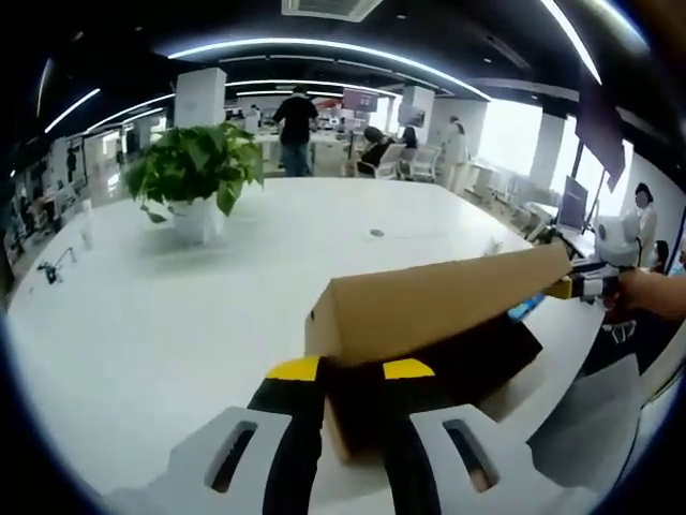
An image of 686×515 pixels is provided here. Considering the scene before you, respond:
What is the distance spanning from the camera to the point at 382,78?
4955mm

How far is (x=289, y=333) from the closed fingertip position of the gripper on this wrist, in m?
0.226

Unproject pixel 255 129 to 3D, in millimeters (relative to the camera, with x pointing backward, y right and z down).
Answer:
(-4305, -2201, -2897)

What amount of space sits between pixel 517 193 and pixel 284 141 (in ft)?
14.130

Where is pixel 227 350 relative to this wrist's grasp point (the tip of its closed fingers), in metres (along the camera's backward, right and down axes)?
(-0.148, -0.176, 0.087)

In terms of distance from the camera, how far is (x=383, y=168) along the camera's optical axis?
267.4 centimetres

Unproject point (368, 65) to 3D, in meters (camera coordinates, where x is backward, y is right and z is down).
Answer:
(-3.879, 0.391, -4.372)

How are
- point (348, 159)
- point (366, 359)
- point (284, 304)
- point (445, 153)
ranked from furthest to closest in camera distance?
point (445, 153) → point (348, 159) → point (284, 304) → point (366, 359)

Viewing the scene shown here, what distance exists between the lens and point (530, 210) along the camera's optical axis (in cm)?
195.1

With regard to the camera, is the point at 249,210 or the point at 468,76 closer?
the point at 249,210

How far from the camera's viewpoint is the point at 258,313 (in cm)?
34.2

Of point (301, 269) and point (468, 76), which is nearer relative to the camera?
point (301, 269)

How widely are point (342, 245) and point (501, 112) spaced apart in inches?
229.49

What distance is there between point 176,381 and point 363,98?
364.9 cm

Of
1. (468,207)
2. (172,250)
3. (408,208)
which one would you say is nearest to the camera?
(172,250)

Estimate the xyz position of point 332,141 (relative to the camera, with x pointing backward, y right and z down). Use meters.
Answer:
(-2.812, -0.251, -1.555)

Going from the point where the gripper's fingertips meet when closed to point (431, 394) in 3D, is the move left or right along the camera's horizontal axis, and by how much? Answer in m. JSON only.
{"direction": "right", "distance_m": 0.031}

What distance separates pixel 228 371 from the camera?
0.802 ft

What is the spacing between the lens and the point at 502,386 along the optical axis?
25.3cm

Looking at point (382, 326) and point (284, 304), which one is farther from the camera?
point (284, 304)

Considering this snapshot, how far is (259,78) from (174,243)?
6.435m

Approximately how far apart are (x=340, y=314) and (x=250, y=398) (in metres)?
0.232

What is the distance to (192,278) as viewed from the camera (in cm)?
37.9

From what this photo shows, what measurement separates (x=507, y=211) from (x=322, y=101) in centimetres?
547.8

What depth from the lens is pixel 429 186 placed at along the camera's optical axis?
1.220 m

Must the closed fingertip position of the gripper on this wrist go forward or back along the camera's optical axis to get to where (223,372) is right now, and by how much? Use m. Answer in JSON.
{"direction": "forward", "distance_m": 0.117}

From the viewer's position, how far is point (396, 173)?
2982mm
